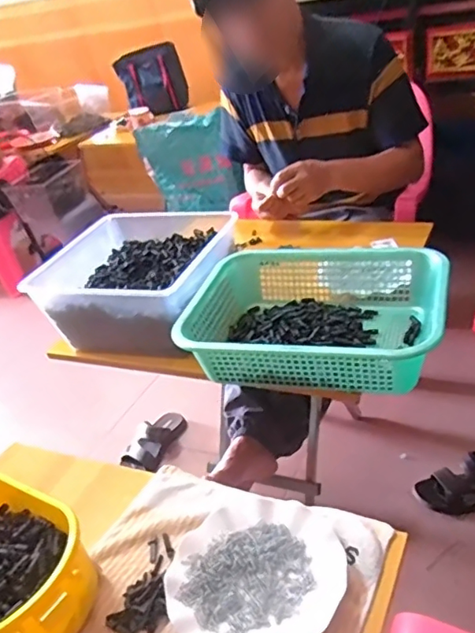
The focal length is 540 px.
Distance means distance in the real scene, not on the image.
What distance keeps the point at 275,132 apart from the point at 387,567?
1.129 meters

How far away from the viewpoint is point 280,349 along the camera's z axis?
2.456ft

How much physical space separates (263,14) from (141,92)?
5.128ft

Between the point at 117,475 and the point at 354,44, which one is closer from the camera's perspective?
the point at 117,475

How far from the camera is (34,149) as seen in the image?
2.568m

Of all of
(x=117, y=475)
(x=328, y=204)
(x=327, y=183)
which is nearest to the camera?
(x=117, y=475)

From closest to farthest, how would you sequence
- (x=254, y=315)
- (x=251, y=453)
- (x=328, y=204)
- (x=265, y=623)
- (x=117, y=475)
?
(x=265, y=623), (x=117, y=475), (x=254, y=315), (x=251, y=453), (x=328, y=204)

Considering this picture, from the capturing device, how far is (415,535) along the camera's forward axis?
1.034 meters

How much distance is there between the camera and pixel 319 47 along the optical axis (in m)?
1.246

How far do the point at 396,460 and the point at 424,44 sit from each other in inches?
44.39

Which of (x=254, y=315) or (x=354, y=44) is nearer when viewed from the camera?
(x=254, y=315)

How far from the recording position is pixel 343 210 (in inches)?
53.21

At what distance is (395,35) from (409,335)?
3.140 ft

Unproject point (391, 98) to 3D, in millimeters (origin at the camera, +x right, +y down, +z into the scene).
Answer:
(346, -471, 1272)

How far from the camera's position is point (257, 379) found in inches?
31.82

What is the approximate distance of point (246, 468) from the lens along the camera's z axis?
3.412 feet

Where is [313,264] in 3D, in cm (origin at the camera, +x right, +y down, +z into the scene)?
(13.8, -8.7, 98.5)

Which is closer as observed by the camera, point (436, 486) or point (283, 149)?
point (436, 486)

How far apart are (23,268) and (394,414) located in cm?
188.5

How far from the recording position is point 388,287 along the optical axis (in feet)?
3.088

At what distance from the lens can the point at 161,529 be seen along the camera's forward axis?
613 mm

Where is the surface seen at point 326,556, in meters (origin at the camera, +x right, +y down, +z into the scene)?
(0.093, 0.250, 0.529)

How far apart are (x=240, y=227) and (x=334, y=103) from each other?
1.140 ft
